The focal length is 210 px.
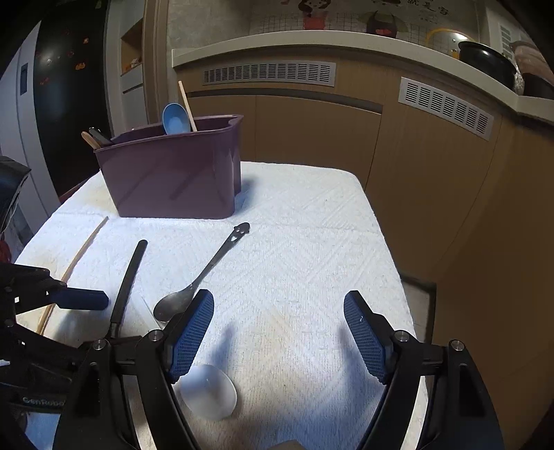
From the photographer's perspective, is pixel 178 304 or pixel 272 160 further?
pixel 272 160

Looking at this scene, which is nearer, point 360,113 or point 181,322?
point 181,322

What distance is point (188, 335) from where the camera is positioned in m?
0.079

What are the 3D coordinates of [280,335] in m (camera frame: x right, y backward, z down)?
(0.002, -0.144, 0.074)

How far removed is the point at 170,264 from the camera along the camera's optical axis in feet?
0.618

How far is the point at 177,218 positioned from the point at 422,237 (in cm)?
73.2

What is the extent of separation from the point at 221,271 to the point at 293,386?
116 mm

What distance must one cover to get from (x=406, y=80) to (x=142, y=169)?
0.634 metres

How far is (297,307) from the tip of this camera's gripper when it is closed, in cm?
4.2

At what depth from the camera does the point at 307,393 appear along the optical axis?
0.364 feet

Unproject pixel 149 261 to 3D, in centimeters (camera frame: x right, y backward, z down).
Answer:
(-13.1, -18.9, 2.7)

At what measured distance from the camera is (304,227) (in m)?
0.237

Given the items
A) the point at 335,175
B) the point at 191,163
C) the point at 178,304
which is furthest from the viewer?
the point at 335,175

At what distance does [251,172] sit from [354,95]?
1.420ft

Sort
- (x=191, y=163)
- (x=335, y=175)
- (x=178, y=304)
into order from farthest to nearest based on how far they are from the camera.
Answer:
1. (x=335, y=175)
2. (x=191, y=163)
3. (x=178, y=304)

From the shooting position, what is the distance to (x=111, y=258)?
7.36 inches

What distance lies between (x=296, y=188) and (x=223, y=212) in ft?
0.382

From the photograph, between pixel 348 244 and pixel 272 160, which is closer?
pixel 348 244

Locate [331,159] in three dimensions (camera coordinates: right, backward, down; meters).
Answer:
(0.177, -0.659, -0.250)

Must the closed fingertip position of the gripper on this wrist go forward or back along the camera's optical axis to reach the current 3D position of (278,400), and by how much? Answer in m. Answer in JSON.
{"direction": "back", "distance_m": 0.022}

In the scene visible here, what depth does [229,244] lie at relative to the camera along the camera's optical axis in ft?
0.699

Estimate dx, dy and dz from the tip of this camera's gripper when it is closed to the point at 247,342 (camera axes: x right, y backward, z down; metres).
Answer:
(-0.023, -0.010, 0.041)

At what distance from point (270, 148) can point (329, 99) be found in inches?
11.70

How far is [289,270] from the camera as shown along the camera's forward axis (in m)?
0.191

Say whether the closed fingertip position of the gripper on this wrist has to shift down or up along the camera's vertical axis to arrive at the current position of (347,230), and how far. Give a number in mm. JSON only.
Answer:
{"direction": "up", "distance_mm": 41}

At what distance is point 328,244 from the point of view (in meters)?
0.217

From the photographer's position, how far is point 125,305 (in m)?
0.148
